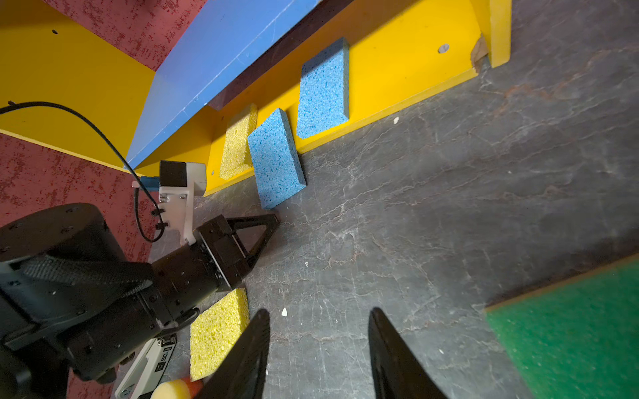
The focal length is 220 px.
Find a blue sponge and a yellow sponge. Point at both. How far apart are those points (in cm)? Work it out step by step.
Blue sponge: at (322, 111), depth ≈ 28.4 cm
Yellow sponge: at (218, 326), depth ≈ 30.7 cm
Gap across the image ≈ 30.2 cm
Depth gap = 30.7 − 28.4 = 2.3 cm
Total distance = √(gap across the image² + depth gap²) = √(30.2² + 2.3²) = 30.3 cm
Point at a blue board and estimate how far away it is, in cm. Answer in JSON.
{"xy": [234, 29], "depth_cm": 21.4}
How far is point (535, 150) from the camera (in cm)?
16.4
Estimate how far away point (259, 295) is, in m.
0.298
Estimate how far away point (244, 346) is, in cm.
7.2
